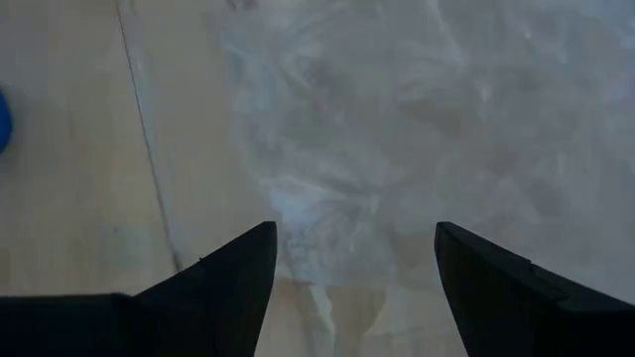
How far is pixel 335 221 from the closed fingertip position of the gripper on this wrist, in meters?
0.054

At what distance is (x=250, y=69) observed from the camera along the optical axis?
0.572 ft

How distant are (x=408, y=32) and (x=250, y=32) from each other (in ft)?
0.279

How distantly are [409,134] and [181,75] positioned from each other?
0.421 feet

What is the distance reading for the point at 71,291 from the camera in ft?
0.566

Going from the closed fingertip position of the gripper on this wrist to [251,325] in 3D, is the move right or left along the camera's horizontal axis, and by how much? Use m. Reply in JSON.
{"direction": "left", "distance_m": 0.028}

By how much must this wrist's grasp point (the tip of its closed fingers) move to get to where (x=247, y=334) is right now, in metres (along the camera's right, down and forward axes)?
(-0.029, 0.021, -0.028)

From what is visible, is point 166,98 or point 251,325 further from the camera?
point 166,98

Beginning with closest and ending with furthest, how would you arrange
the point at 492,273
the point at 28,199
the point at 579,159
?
1. the point at 492,273
2. the point at 579,159
3. the point at 28,199

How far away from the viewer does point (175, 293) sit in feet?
0.199

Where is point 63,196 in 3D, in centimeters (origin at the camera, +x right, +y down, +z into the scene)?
(-14.4, 1.0, 17.8)

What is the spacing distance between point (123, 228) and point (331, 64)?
143 mm

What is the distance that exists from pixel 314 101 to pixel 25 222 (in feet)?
0.576

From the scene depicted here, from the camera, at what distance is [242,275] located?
7.6cm

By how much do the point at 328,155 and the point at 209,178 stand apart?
2.55 inches

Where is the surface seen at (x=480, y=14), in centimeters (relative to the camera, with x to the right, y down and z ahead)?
(8.4, -8.6, 16.6)

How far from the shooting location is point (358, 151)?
0.165m

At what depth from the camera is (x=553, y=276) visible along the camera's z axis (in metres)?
0.068

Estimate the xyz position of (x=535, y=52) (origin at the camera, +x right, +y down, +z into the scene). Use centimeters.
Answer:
(11.0, -6.5, 16.2)

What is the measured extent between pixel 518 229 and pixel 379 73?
0.104 metres

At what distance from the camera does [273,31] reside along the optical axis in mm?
175

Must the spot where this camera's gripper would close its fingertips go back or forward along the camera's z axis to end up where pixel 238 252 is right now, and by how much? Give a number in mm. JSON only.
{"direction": "back", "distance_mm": 29}

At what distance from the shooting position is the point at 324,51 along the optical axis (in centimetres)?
17.1

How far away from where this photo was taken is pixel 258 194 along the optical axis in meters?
0.168

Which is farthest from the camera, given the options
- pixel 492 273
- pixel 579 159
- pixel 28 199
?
pixel 28 199

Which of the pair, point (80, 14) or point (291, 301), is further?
point (80, 14)

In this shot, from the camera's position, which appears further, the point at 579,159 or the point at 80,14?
the point at 80,14
